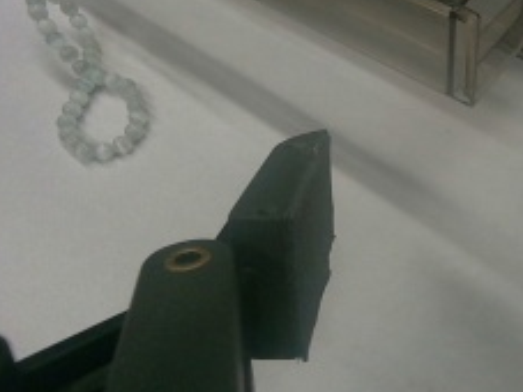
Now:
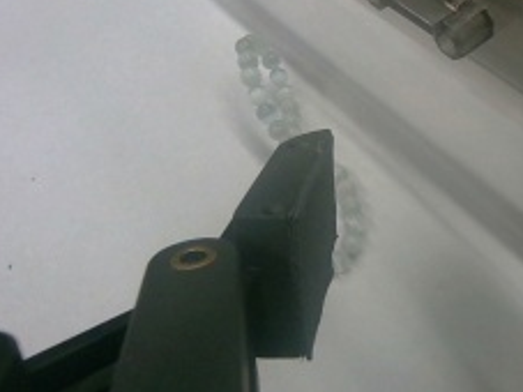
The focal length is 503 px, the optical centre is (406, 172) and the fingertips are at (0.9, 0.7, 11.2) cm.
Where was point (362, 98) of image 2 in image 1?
[159, 34]
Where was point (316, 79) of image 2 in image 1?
[117, 23]
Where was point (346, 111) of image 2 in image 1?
[141, 44]
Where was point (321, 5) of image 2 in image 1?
out of view
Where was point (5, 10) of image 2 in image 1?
out of view
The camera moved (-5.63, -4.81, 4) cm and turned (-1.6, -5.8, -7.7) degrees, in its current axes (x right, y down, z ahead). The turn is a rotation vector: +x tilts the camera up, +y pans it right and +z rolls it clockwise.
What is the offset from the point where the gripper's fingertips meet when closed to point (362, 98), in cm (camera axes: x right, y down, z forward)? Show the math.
Match in image 1: (159, 34)
Lens distortion: small
Corrected for the turn = (159, 34) rotated by (1.6, 5.8, 7.7) degrees = (238, -3)
Disparity in x = 238 - 362 = -124 px
Pixels from centre = 238 - 406 = -168 px
Depth = (focal length * move right - pixels from centre * move ahead) / disparity = (503 * (-5.63) - (-168) * 4) / (-124) = (-2831.89 - (-672)) / (-124) = -2159.89 / (-124) = 17.4 cm
Right of the camera = (x - centre x) * depth / focal length = (362 - 406) * 17.4 / 503 = -1.5 cm
Down from the camera = (y - centre y) * depth / focal length = (98 - 172) * 17.4 / 503 = -2.6 cm
Offset = (right, down, depth) - fingertips = (-1.5, -2.6, 17.4) - (0.9, 0.7, 11.2) = (-2.4, -3.3, 6.2) cm
If I closed now, would that point be between the fingertips? no
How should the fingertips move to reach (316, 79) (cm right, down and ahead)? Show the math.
Match in image 1: (117, 23)
Lens distortion: small
Corrected for the turn = (117, 23) rotated by (1.6, 5.8, 7.7) degrees = (201, -17)
Disparity in x = 201 - 316 = -115 px
Pixels from centre = 201 - 406 = -205 px
Depth = (focal length * move right - pixels from centre * move ahead) / disparity = (503 * (-5.63) - (-205) * 4) / (-115) = (-2831.89 - (-820)) / (-115) = -2011.89 / (-115) = 17.5 cm
Right of the camera = (x - centre x) * depth / focal length = (316 - 406) * 17.5 / 503 = -3.1 cm
Down from the camera = (y - centre y) * depth / focal length = (79 - 172) * 17.5 / 503 = -3.2 cm
Offset = (right, down, depth) - fingertips = (-3.1, -3.2, 17.5) - (0.9, 0.7, 11.2) = (-4.0, -3.9, 6.3) cm
If I closed now, would that point be between the fingertips? no
